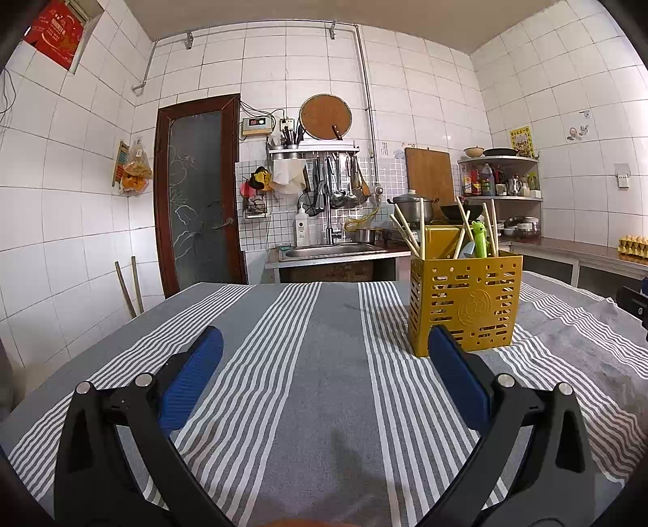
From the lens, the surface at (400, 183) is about 169.3 cm away.
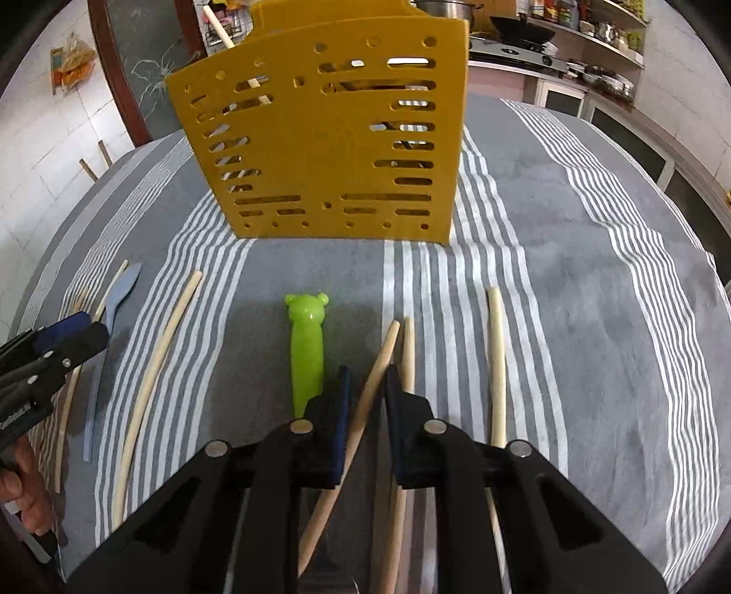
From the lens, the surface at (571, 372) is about 11.0 cm away.
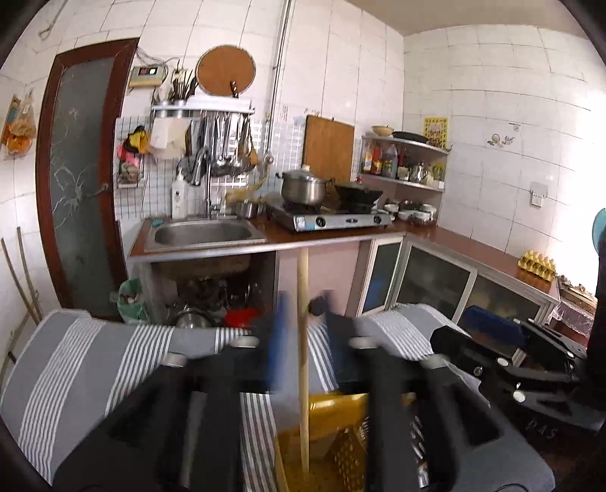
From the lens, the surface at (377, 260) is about 134.8 cm away.
